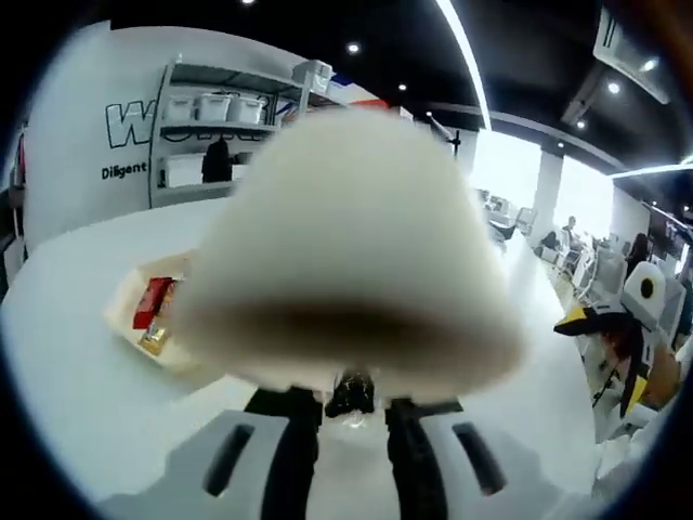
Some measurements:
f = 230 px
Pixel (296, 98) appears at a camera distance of 232 centimeters.
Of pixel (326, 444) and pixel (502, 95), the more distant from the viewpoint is pixel (502, 95).
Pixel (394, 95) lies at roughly 393 centimeters from the camera.
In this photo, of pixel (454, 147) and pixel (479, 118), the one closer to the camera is pixel (454, 147).
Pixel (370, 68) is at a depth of 295 centimeters.
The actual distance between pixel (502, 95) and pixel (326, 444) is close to 494 centimeters.
